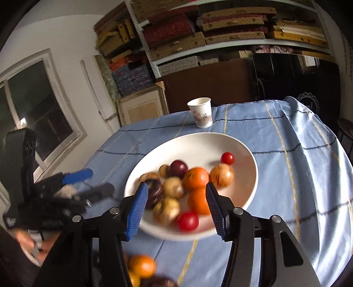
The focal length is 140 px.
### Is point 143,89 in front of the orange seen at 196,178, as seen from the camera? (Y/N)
N

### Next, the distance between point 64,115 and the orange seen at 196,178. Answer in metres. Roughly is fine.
approximately 1.50 metres

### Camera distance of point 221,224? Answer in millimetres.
approximately 70 millimetres

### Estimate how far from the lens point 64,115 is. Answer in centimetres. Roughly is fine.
approximately 101 centimetres

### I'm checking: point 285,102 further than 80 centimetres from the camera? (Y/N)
N

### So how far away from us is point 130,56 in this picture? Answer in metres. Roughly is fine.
approximately 1.32 metres

